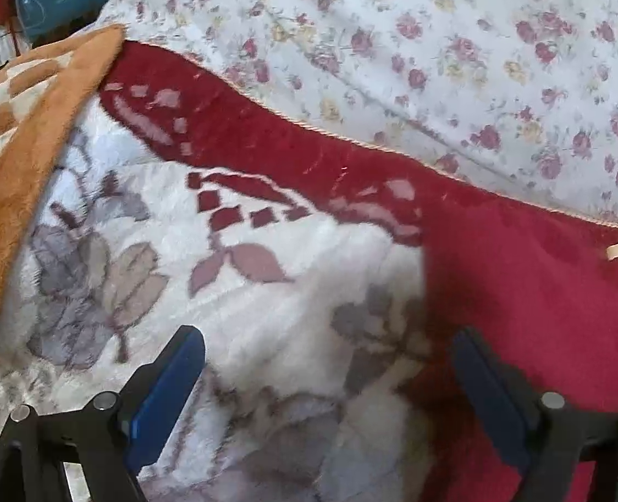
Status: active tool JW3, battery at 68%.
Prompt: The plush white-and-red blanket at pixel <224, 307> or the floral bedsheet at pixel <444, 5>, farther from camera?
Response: the floral bedsheet

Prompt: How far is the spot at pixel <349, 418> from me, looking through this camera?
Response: 15.8 centimeters

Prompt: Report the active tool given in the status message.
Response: The active tool is JW3.

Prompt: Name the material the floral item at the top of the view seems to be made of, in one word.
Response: Fabric

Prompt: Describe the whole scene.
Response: A plush white and red blanket with grey leaf patterns is spread out in front of a two-fingered gripper. Behind it lies a pale cloth printed with small pink and yellow flowers, and an orange and cream cloth is at the left edge.

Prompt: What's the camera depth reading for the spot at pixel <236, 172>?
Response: 31.4 centimeters

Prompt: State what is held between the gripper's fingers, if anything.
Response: Nothing; the fingers are open.

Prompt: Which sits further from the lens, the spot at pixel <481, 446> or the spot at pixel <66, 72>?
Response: the spot at pixel <66, 72>

